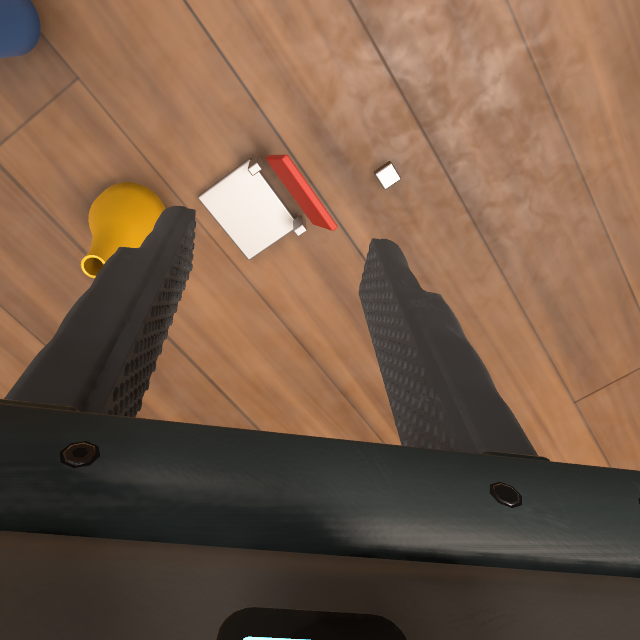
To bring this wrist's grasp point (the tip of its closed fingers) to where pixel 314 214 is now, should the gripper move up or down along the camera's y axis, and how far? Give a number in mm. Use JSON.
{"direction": "up", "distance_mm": 88}

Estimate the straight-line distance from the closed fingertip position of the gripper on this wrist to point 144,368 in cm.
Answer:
8.9

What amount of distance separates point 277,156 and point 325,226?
8.7 cm

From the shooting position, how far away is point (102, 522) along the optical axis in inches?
2.40

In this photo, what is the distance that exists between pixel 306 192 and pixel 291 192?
0.054 meters

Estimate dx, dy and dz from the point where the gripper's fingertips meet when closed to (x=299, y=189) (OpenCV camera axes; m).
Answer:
(-0.006, -0.109, 0.349)

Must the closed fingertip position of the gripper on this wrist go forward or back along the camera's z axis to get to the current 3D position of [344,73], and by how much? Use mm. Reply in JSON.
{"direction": "forward", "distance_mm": 388}

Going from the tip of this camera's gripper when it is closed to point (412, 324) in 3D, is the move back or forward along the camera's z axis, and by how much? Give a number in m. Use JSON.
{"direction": "back", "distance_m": 0.060}

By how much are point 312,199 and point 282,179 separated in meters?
0.058

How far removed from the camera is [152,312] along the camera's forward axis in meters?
0.130

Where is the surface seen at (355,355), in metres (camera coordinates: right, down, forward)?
(0.051, 0.051, 0.772)

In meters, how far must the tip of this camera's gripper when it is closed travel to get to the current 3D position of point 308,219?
0.476

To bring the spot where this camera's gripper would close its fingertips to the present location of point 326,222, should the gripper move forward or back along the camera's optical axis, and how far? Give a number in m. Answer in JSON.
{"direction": "forward", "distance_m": 0.356}

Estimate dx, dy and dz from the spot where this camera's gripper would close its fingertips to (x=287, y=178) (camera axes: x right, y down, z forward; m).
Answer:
(-0.019, -0.122, 0.358)

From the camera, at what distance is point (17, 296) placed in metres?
0.694

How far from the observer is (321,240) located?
2.250 feet

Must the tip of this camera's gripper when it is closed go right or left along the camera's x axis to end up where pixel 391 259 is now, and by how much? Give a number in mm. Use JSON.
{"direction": "right", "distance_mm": 40}

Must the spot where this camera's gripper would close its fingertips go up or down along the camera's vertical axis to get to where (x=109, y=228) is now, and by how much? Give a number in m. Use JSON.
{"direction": "up", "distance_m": 0.070}

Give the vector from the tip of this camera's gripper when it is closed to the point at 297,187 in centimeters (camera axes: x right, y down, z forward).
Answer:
(-0.8, -11.1, 35.0)

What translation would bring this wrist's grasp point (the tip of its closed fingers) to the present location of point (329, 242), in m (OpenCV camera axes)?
(0.027, -0.073, 0.482)
